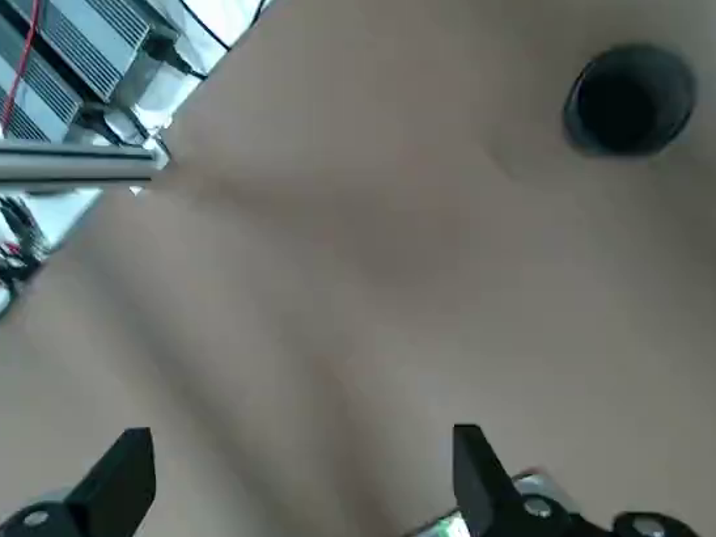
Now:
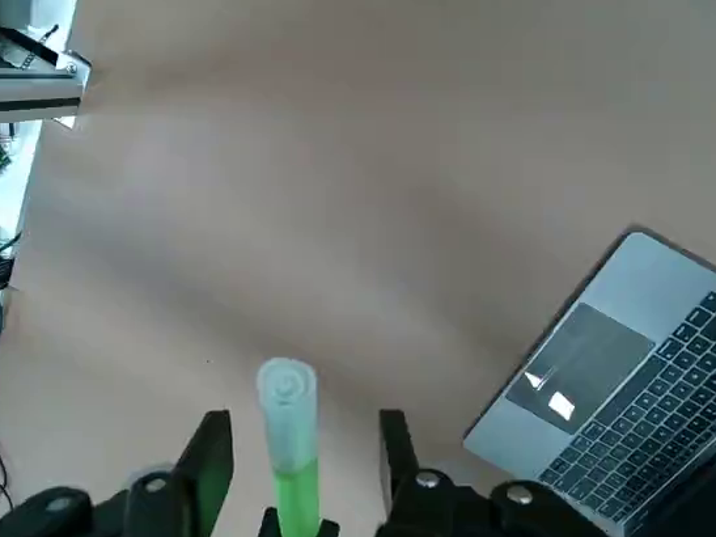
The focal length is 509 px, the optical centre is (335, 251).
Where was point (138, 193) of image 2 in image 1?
[165, 264]
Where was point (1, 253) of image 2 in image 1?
[35, 254]
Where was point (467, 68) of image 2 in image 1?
[455, 295]
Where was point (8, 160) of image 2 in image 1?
[76, 190]
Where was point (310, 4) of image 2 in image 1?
[356, 194]
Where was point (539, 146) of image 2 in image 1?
[488, 376]
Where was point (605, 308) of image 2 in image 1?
hidden
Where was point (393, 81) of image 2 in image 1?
[396, 278]
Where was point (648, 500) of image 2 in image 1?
out of view
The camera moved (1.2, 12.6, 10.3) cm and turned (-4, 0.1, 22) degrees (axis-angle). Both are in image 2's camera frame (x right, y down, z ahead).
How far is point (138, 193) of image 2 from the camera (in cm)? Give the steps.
Match in image 1: (165, 264)
Lens distortion: small
With the camera's turn undone = (165, 264) rotated by (4, -0.1, -22) degrees = (175, 292)
Shift in y = 292 - 193 = 99 px
Pixels from centre = 292 - 251 = 41 px
Depth = (focal length × move down - pixels from centre × move ahead) / shift = (509 × 12.6 - 41 × 10.3) / 99 = (6413.4 - 422.3) / 99 = 5991.1 / 99 = 60.5 cm
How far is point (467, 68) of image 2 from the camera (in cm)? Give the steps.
Match in image 1: (455, 295)
Lens distortion: small
With the camera's turn undone = (455, 295) rotated by (4, -0.1, -22) degrees = (455, 212)
Shift in y = 212 - 68 = 144 px
Pixels from centre = 212 - 251 = -39 px
Depth = (focal length × move down - pixels from centre × move ahead) / shift = (509 × 12.6 - (-39) × 10.3) / 144 = (6413.4 - (-401.7)) / 144 = 6815.1 / 144 = 47.3 cm
